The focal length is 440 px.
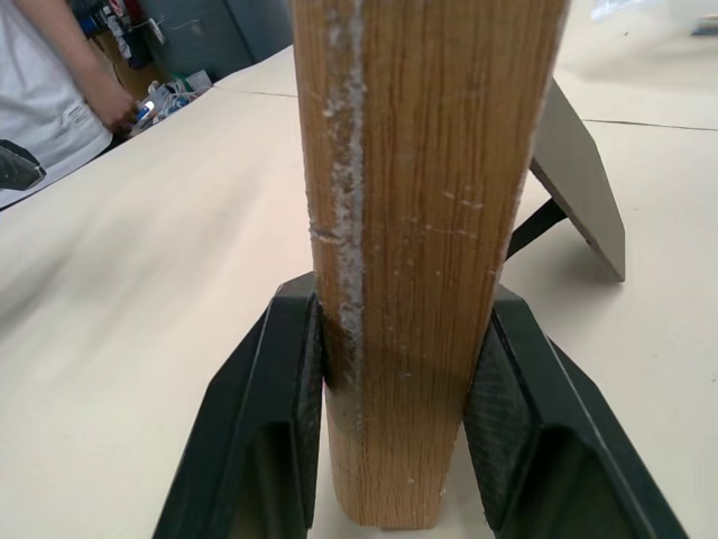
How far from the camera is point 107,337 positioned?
226 millimetres

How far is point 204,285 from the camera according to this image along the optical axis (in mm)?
230

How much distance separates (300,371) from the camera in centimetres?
6.2

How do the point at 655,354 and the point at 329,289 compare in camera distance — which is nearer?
the point at 329,289

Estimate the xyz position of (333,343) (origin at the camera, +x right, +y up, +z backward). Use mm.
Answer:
(-3, -12, -72)

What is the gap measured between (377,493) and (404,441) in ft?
0.073

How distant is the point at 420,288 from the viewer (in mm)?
65

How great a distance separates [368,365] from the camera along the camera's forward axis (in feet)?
0.236

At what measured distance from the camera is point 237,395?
60mm

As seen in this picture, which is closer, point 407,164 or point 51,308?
point 407,164

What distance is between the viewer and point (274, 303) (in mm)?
75

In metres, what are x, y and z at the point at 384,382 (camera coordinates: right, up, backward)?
(0.005, -0.019, -0.074)

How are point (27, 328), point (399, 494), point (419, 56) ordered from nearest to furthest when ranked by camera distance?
point (419, 56), point (399, 494), point (27, 328)

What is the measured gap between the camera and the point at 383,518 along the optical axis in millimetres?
104

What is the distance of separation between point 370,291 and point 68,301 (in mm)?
275

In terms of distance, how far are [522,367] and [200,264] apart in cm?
21.7

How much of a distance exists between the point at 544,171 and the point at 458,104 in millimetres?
45

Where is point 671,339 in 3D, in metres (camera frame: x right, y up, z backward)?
(0.095, -0.021, -0.130)

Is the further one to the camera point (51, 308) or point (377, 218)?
point (51, 308)

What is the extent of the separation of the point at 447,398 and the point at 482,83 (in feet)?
0.163

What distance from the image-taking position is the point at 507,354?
0.065 meters

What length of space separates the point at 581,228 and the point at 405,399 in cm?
6.7

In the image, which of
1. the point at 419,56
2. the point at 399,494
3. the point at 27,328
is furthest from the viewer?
the point at 27,328
